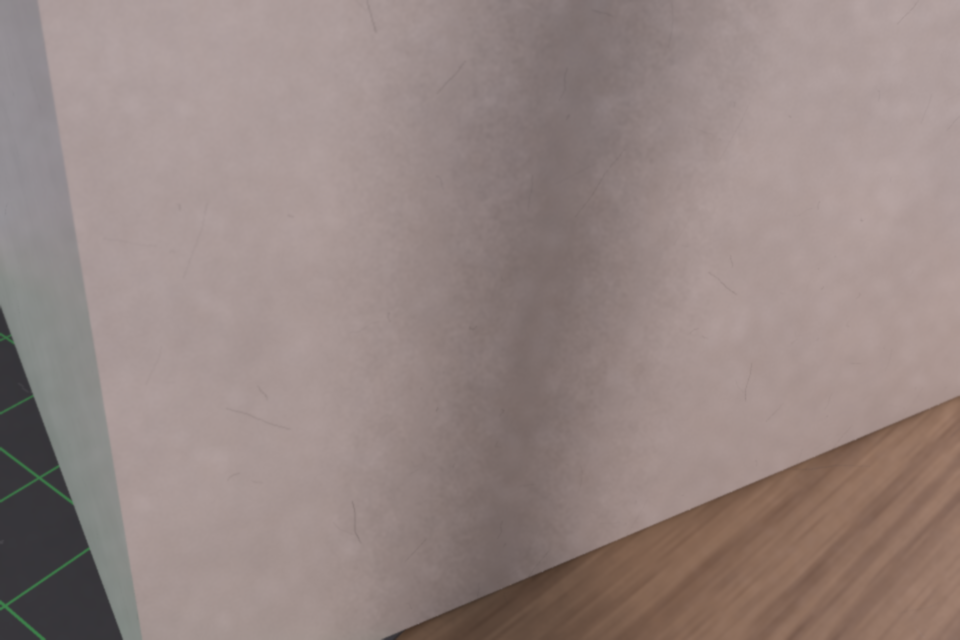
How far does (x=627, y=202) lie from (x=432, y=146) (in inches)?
2.60

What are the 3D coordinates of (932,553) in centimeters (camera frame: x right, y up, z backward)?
(16.6, -8.6, -37.2)

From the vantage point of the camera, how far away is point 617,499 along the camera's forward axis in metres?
0.347

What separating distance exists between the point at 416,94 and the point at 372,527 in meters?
0.129

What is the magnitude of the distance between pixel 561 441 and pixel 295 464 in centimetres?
9.0

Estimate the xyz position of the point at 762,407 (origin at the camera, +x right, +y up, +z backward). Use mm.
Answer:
(101, -31, -365)

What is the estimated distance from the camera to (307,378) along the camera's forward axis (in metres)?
0.243

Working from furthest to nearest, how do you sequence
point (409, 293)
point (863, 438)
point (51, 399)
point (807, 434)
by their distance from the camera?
point (863, 438)
point (807, 434)
point (51, 399)
point (409, 293)

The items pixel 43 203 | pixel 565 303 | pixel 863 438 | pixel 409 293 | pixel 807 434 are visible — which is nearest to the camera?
pixel 43 203

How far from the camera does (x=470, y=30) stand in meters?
0.214

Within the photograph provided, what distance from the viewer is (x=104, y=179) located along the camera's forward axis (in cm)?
19.0

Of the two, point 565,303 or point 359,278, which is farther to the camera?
point 565,303

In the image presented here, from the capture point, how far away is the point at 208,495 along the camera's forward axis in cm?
24.7

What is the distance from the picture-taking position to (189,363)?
223mm

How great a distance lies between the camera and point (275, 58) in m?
0.194

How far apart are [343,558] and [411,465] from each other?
34 millimetres

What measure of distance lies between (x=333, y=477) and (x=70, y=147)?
11.6 centimetres

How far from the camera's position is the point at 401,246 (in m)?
0.236

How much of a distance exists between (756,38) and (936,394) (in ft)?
0.789

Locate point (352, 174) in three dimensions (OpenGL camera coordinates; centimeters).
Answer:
(-2.7, 3.1, -21.8)

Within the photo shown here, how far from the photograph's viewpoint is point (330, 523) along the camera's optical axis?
276 mm

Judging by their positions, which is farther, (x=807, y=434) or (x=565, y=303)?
(x=807, y=434)

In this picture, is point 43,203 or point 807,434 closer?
point 43,203
